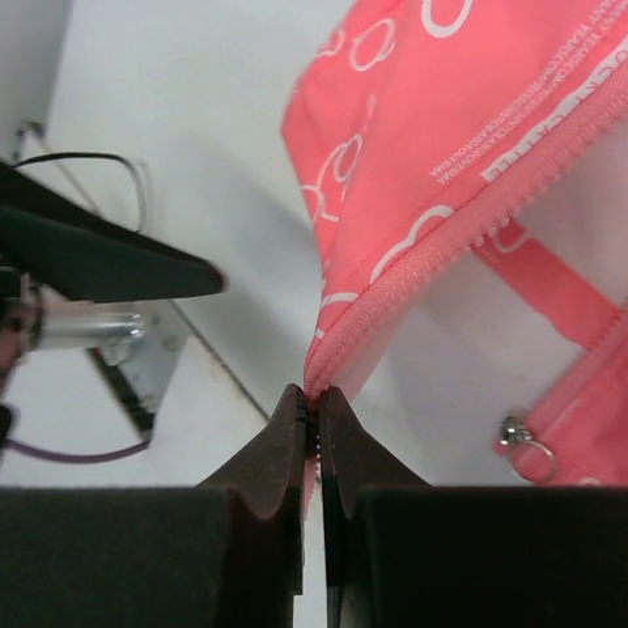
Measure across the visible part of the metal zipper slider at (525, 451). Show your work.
Real span: about 1.6 cm
Edge pixels: (511, 465), (537, 441)
Apparent span = sqrt((537 - 511)^2 + (465 - 441)^2) = 35 px
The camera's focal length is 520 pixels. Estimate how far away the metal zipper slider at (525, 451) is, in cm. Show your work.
Depth = focal length * real span / apparent span = 520 * 1.6 / 35 = 23.8 cm
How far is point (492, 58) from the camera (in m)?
0.159
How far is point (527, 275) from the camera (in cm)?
22.2
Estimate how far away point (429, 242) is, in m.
0.135
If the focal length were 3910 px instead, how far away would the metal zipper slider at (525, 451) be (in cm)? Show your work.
Depth = focal length * real span / apparent span = 3910 * 1.6 / 35 = 178.7 cm
